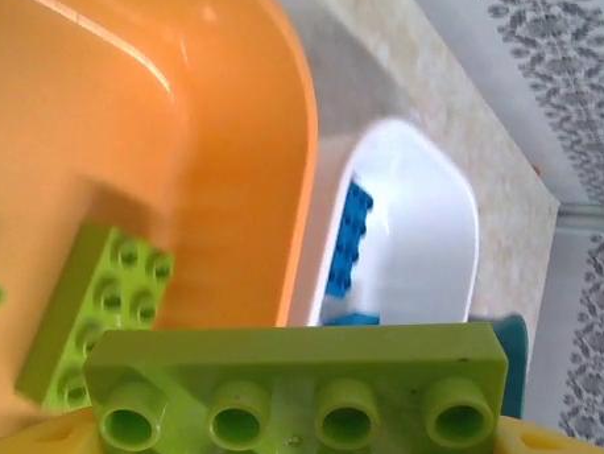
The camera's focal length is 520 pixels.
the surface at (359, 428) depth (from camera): 8 cm
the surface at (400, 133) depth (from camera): 25 cm
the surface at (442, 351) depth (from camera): 8 cm
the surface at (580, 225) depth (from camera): 77 cm
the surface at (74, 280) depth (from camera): 18 cm
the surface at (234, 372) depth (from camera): 8 cm
